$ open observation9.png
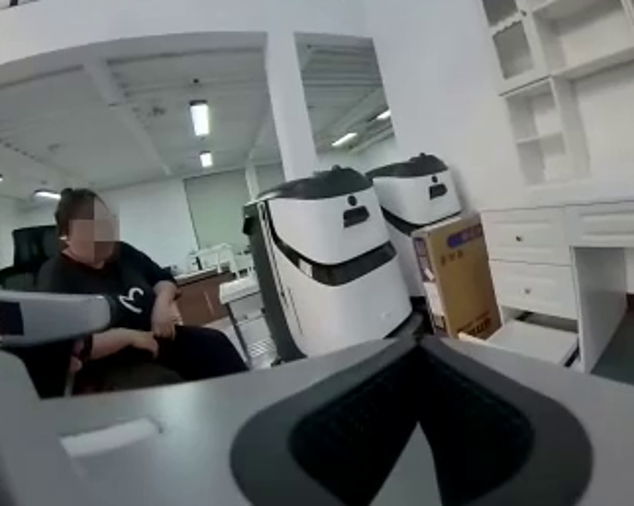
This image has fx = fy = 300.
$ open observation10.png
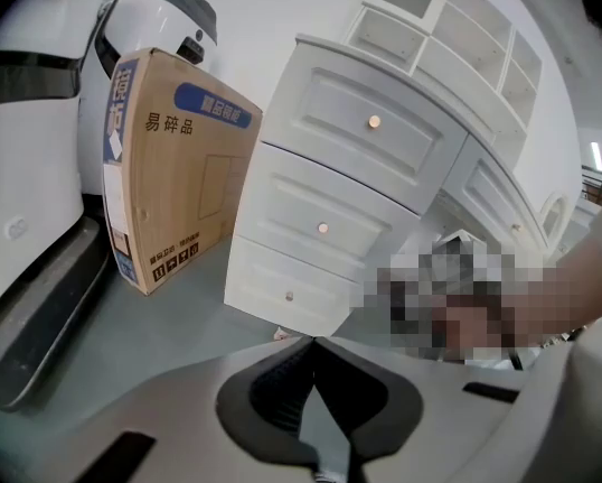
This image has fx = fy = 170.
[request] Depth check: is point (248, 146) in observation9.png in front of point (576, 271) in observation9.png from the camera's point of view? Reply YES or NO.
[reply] NO.
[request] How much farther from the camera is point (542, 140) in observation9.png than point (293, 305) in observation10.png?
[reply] 0.654 metres.
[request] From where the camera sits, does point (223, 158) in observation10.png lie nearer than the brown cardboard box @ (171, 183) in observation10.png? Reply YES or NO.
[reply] NO.
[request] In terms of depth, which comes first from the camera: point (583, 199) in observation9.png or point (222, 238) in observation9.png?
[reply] Point (583, 199) in observation9.png.
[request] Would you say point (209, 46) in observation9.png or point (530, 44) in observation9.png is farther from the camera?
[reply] Point (209, 46) in observation9.png.
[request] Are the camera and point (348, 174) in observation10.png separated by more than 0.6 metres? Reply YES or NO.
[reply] NO.
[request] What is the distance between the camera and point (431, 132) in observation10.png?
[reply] 0.248 metres.
